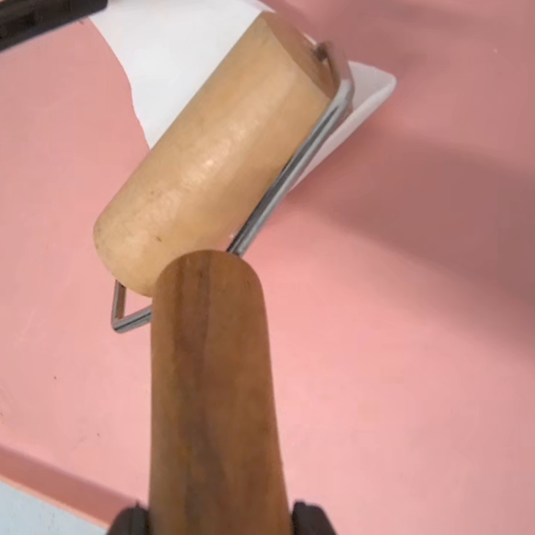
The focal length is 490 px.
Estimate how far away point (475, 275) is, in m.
0.160
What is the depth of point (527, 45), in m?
0.153
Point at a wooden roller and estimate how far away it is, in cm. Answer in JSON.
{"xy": [193, 190], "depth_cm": 14.9}
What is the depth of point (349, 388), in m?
0.179
